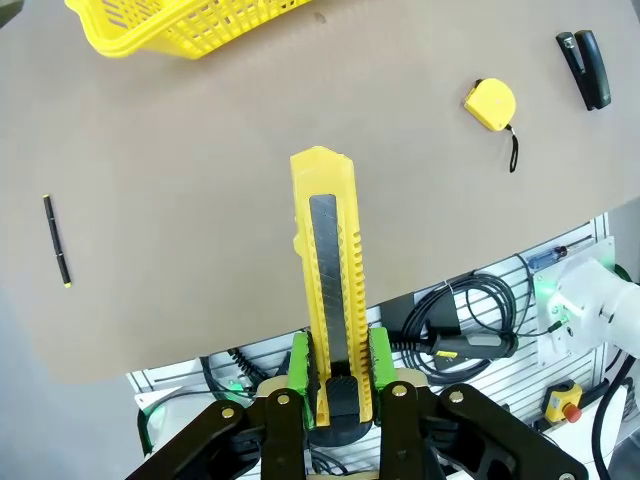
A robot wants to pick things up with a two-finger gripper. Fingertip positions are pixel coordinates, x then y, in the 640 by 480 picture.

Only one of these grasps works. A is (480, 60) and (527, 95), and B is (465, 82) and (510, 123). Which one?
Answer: B

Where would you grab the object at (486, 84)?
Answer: [[472, 72], [503, 136]]

